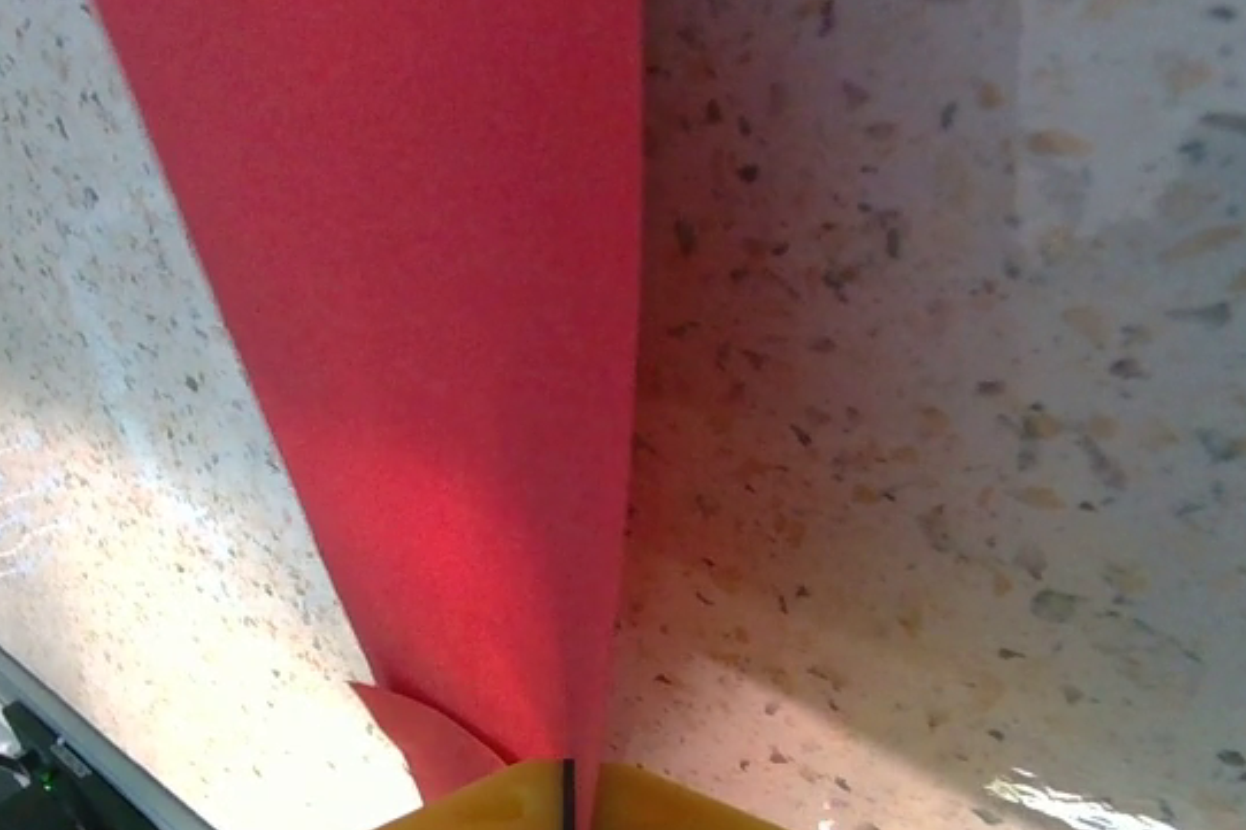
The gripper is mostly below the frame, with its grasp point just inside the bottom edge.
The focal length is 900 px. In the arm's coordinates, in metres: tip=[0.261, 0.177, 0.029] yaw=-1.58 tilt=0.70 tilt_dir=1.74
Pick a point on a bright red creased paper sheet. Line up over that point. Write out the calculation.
Bright red creased paper sheet: at (431, 309)
Going straight down, the gripper lands at: (705, 681)
Offset right in the picture: about -0.039 m
Offset up in the picture: about 0.039 m
Picture right, in the arm's axes = (cos(yaw), sin(yaw)) = (cos(-1.58), sin(-1.58)) = (-0.009, -1.000)
Picture up, in the arm's axes = (-sin(yaw), cos(yaw)) = (1.000, -0.009)
Move = offset right * picture right + offset up * picture up = -0.039 * (-0.009, -1.000) + 0.039 * (1.000, -0.009) = (0.039, 0.039) m
New position = tip + move = (0.261, 0.177) + (0.039, 0.039) = (0.300, 0.216) m
Length of the move = sqrt(0.039^2 + 0.039^2) = 0.055 m
Lined up to begin with (within 0.02 m)? 0.055 >= 0.02, so no
